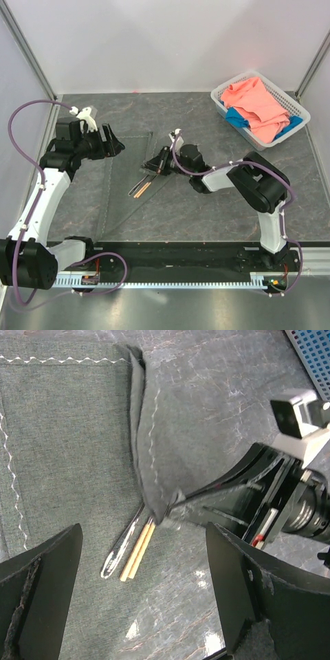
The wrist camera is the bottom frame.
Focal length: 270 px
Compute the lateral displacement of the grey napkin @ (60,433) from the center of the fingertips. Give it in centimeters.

10.0 left

